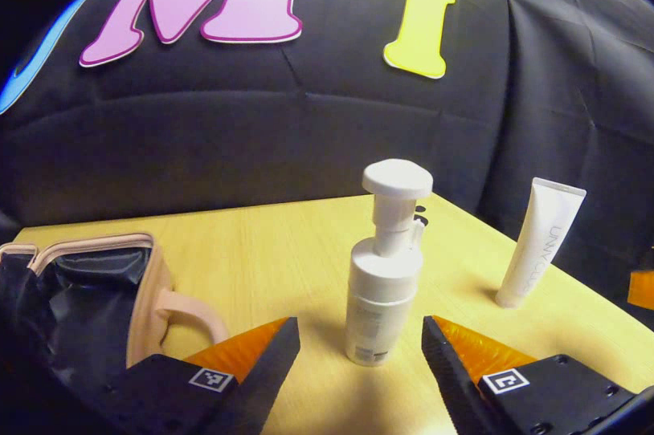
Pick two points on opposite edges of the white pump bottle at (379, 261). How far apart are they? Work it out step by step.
Actual size ≈ 3.8 cm
Edges: (350, 258), (421, 267)
Size in pixels = √((421 − 350)² + (267 − 258)²) = 72 px
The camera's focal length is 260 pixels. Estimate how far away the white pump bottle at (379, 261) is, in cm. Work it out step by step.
Depth = focal length × actual size ÷ size in pixels = 260 × 3.8 ÷ 72 = 13.7 cm
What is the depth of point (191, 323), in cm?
19.0
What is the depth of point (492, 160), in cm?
65.6
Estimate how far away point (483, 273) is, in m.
0.322
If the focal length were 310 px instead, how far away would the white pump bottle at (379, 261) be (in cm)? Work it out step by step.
Depth = focal length × actual size ÷ size in pixels = 310 × 3.8 ÷ 72 = 16.4 cm
